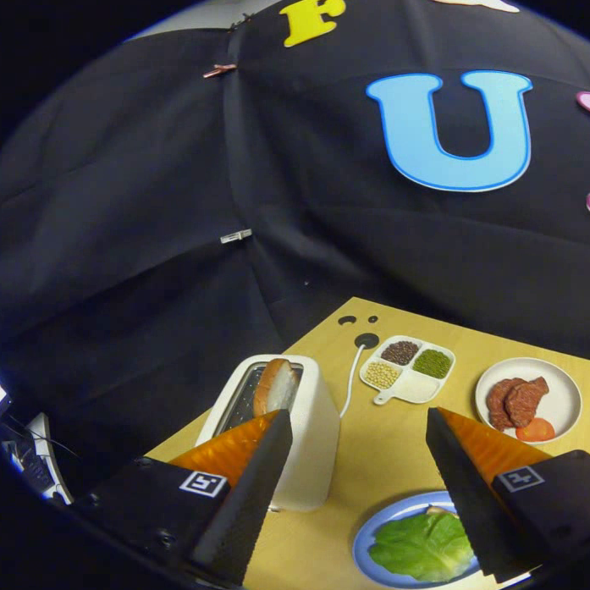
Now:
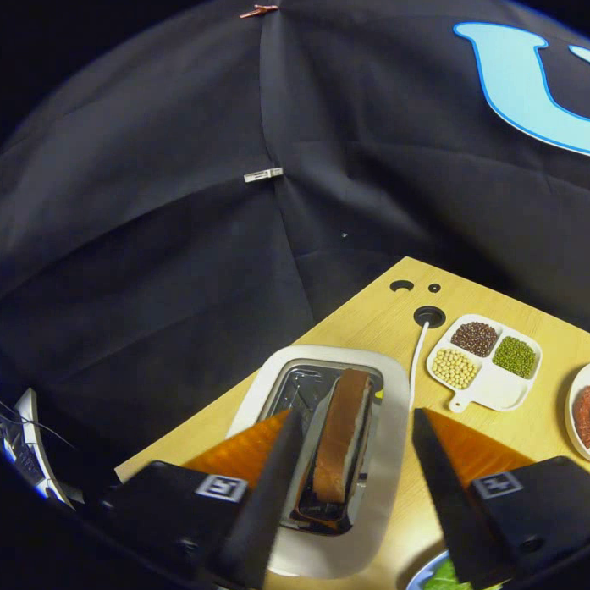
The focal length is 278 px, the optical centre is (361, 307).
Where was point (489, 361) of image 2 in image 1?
[409, 367]
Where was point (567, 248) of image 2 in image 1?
[475, 273]
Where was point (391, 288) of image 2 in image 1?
[339, 322]
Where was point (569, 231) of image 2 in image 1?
[473, 259]
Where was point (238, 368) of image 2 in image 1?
hidden
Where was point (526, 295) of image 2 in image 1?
[450, 317]
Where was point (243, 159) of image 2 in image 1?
[219, 223]
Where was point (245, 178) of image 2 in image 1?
[222, 239]
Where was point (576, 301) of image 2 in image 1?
[495, 315]
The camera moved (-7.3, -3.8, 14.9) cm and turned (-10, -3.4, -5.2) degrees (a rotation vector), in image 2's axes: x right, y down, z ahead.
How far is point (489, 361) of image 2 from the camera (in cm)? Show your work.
Same point in image 1: (409, 367)
Lens distortion: too large to triangulate
Estimated depth ~ 35.5 cm
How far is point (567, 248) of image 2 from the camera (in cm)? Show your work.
Same point in image 1: (475, 273)
Lens distortion: too large to triangulate
Estimated depth ~ 38.2 cm
